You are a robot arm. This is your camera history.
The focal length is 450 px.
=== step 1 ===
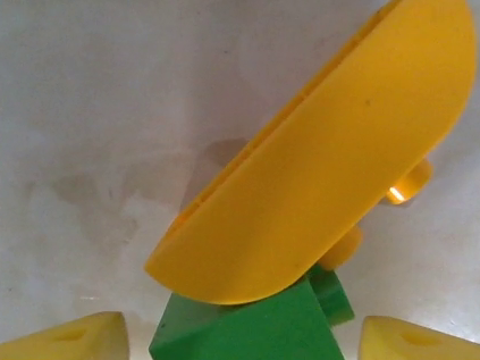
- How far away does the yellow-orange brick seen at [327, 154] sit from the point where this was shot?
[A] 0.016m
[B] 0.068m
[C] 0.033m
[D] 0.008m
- [B] 0.068m
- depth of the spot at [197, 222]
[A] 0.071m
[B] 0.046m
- [A] 0.071m
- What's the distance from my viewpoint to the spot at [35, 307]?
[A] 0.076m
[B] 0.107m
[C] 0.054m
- [B] 0.107m
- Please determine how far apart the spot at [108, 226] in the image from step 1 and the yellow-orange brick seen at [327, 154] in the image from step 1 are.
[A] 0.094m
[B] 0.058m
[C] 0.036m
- [B] 0.058m
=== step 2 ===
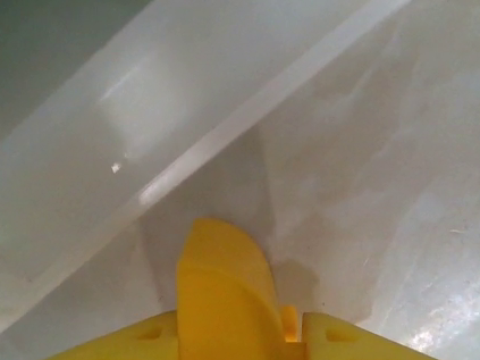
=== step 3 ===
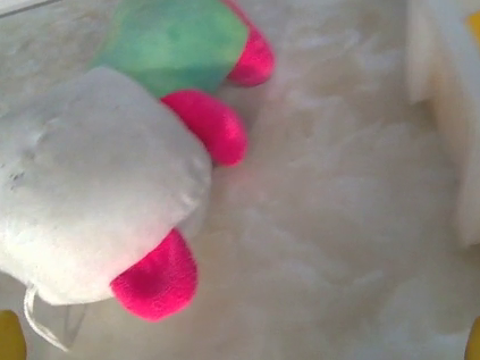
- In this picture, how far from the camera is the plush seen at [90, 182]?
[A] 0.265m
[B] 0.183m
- [B] 0.183m
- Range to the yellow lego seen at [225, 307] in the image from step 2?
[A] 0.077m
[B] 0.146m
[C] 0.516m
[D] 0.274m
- [A] 0.077m
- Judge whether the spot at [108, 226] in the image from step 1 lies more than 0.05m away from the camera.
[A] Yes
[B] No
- [A] Yes
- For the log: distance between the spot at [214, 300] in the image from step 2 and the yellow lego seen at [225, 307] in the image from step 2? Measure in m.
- 0.002m
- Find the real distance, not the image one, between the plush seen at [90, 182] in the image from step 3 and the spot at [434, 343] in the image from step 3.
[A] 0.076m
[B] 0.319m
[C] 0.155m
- [C] 0.155m
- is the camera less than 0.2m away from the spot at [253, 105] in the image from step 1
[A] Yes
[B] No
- [A] Yes
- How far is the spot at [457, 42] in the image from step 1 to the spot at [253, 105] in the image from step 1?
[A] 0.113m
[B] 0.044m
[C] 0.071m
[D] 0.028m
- [B] 0.044m
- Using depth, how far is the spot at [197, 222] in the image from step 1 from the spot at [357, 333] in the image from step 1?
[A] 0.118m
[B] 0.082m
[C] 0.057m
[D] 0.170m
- [C] 0.057m
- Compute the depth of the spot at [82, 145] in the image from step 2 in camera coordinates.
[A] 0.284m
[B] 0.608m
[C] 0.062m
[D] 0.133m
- [C] 0.062m
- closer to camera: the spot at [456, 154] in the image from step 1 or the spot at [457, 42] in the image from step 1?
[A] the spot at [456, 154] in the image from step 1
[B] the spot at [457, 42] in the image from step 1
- [B] the spot at [457, 42] in the image from step 1
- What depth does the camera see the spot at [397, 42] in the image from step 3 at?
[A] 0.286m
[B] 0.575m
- [A] 0.286m
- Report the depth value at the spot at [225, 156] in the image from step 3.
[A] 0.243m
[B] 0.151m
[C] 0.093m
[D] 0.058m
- [A] 0.243m
